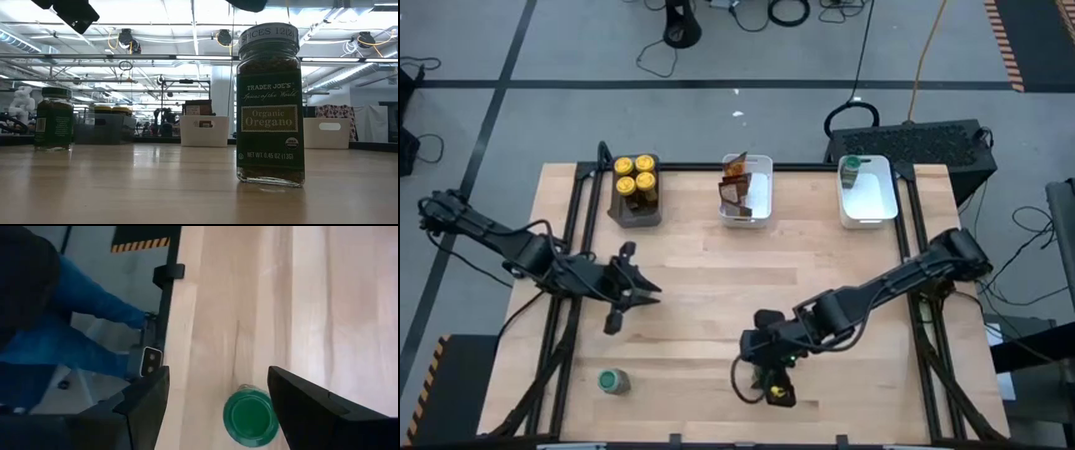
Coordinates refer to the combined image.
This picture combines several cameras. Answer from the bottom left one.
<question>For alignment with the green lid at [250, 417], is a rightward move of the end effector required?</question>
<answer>Yes</answer>
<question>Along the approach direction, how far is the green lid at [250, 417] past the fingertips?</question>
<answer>About 3.2 centimetres</answer>
